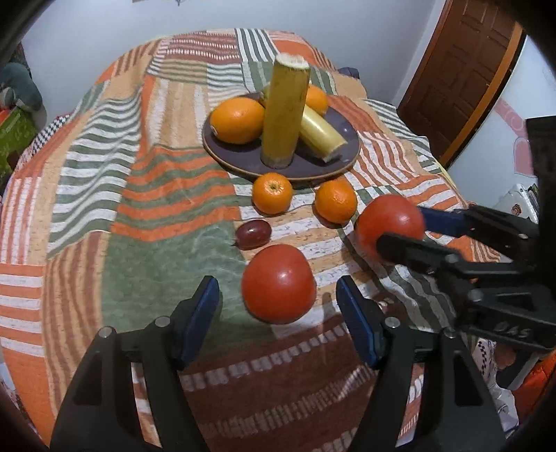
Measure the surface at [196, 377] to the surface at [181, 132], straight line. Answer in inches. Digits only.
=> 10.0
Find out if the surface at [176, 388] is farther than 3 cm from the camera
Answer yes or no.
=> yes
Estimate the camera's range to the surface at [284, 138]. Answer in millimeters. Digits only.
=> 188
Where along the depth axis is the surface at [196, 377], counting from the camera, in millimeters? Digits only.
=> 87
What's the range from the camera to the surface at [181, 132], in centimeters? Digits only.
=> 22.9
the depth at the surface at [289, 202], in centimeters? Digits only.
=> 17.7
